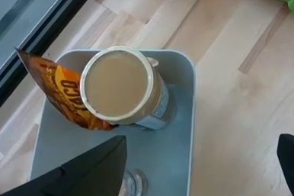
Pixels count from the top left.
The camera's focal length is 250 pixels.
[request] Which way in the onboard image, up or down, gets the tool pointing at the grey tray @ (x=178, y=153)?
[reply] down
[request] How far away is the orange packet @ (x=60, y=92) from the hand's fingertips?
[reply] 0.156 m
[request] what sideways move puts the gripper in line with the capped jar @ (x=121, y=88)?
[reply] 0.055 m left
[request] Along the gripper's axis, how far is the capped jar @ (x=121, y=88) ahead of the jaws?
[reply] 0.081 m
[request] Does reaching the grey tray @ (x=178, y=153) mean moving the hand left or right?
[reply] left
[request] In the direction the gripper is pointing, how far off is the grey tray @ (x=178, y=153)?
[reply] 0.145 m
